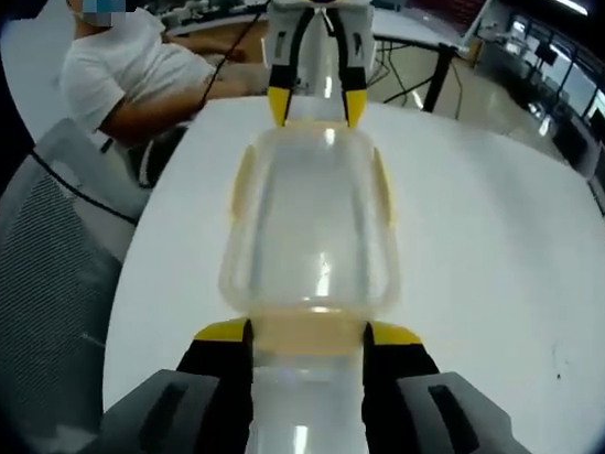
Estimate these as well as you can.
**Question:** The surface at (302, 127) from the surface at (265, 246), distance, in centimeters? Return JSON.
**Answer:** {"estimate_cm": 12.3}

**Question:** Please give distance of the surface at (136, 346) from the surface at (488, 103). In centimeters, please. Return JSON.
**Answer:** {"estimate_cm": 351.4}

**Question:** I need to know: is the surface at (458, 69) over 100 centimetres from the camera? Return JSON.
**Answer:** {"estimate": true}

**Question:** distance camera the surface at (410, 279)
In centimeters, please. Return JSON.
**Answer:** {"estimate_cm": 20.9}

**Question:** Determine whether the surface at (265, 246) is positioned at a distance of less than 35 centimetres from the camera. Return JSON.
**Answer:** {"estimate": true}

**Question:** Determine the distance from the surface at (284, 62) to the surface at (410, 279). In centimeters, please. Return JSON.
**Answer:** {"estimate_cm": 23.5}

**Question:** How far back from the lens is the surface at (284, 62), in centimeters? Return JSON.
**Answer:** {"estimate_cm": 16.8}

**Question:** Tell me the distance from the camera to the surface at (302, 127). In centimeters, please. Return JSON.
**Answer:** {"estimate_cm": 22.0}

